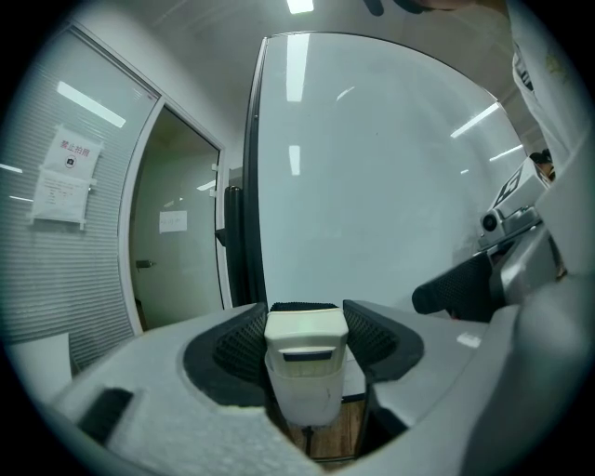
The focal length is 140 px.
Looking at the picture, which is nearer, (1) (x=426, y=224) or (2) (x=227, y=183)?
(1) (x=426, y=224)

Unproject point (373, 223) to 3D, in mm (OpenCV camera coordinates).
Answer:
(83, -15, 146)

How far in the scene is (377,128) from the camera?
150 millimetres

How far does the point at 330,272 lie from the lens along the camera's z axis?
5.80 inches

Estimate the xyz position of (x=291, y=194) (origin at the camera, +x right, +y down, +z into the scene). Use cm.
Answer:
(-0.9, -4.8, 15.5)

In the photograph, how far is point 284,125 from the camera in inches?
6.29

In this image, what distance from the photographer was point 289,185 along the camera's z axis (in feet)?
0.509

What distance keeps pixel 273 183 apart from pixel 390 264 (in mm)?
164

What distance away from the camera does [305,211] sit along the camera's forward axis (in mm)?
153

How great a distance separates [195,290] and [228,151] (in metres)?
1.617

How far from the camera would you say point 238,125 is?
4.839 ft

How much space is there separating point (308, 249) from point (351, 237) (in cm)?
5.0

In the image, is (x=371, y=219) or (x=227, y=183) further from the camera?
(x=227, y=183)

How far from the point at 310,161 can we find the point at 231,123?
200.6cm

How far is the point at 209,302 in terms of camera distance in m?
1.311

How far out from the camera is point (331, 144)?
6.05 inches

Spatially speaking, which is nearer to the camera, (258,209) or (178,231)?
(258,209)
